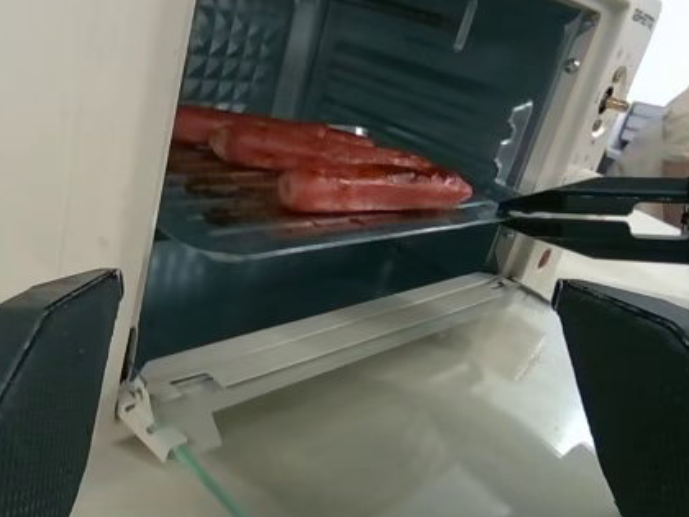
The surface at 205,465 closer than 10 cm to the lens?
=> no
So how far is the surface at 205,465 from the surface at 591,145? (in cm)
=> 29 cm
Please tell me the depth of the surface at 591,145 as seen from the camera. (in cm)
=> 39 cm
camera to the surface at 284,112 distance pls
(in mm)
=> 491 mm
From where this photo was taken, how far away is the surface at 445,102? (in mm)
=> 424 mm
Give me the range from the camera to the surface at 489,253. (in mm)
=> 408 mm
